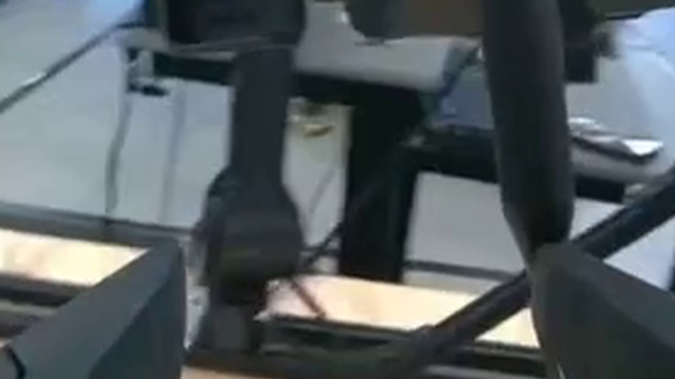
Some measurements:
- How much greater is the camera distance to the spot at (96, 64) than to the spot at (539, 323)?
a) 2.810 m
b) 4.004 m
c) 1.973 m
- b
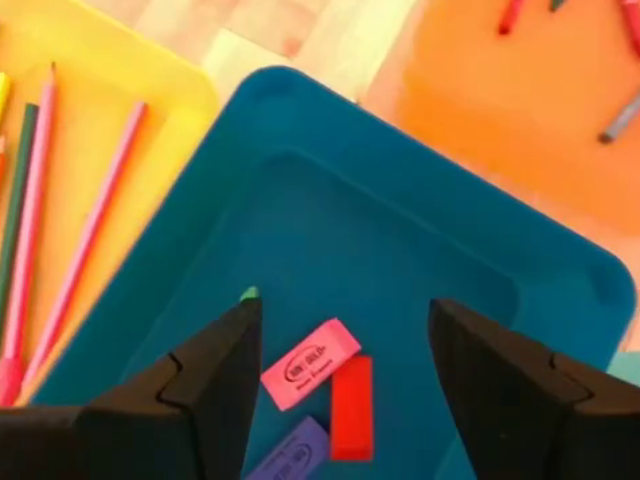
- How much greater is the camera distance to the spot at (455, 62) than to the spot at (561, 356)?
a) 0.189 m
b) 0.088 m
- a
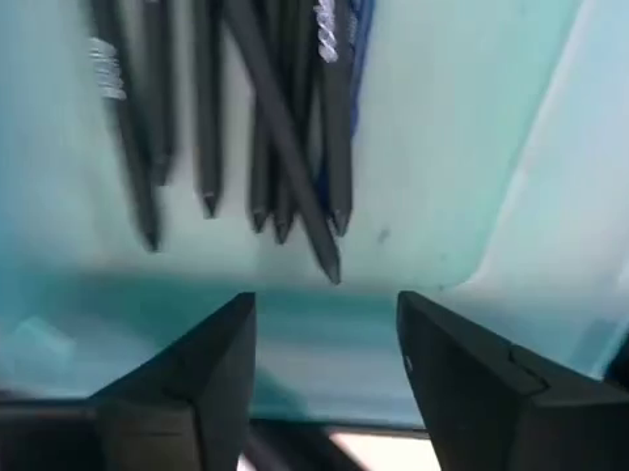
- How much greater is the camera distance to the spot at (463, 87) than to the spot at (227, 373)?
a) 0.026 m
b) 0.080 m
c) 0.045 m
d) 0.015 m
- b
